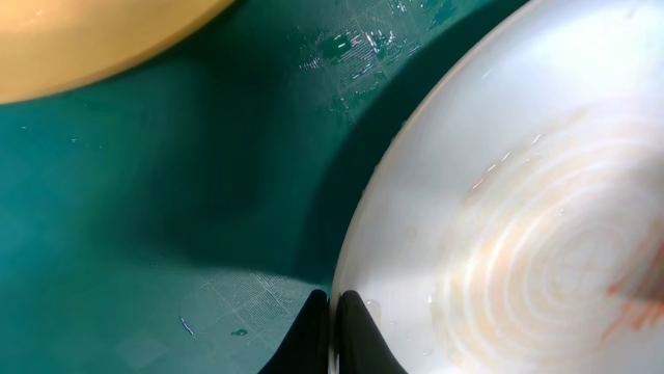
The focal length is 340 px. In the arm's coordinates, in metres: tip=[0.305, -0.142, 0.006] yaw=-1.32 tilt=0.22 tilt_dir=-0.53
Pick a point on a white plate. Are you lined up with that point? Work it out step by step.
White plate: at (505, 269)
Going straight down, the gripper lands at: (325, 287)
Error right in the image ≈ 0.060 m
Error up in the image ≈ 0.003 m
Image right, in the arm's axes = (cos(yaw), sin(yaw)) = (cos(-1.32), sin(-1.32)) = (0.248, -0.969)
Image up, in the arm's axes = (-sin(yaw), cos(yaw)) = (0.969, 0.248)
Move = error right * image right + error up * image up = 0.060 * (0.248, -0.969) + 0.003 * (0.969, 0.248) = (0.018, -0.057) m
New position = tip + move = (0.305, -0.142) + (0.018, -0.057) = (0.323, -0.199) m
Length of the move = sqrt(0.018^2 + (-0.057)^2) = 0.060 m
Lined up (within 0.02 m)? 0.060 >= 0.02, so no
